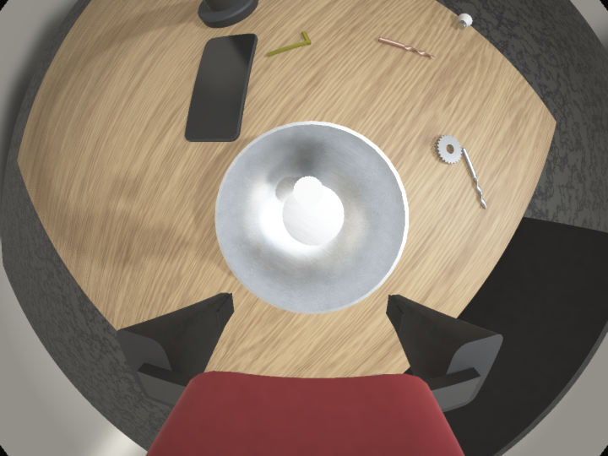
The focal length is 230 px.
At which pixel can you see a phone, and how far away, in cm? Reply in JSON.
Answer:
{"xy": [220, 89], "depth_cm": 23.4}

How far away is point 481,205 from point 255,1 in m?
0.41

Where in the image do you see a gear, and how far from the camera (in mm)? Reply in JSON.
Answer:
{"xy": [443, 152], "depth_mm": 224}

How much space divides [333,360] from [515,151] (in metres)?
0.39

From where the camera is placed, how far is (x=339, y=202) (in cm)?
24.7

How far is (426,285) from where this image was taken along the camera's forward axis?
25.6 centimetres

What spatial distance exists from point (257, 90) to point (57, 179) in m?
0.48

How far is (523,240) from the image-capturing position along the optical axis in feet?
1.66

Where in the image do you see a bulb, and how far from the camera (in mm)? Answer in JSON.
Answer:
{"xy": [464, 21], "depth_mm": 180}

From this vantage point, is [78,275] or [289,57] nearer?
[289,57]

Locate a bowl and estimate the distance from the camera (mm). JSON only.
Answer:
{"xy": [321, 236], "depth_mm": 254}

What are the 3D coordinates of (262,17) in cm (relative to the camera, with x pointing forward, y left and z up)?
(22.2, 5.7, 28.9)

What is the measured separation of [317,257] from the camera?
254 mm

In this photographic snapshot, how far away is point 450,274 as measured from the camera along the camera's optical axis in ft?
0.83

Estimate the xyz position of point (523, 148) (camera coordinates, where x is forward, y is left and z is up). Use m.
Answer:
(0.216, -0.321, 0.117)

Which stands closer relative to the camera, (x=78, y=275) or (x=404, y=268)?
(x=404, y=268)

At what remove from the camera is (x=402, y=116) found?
0.23 m

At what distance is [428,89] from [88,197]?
21.61 inches

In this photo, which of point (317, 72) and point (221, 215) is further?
point (317, 72)

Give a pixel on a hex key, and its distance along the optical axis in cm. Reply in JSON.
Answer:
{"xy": [291, 46], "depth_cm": 22.3}

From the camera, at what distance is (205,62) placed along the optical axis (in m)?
0.23

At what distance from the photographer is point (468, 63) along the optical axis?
0.681 ft
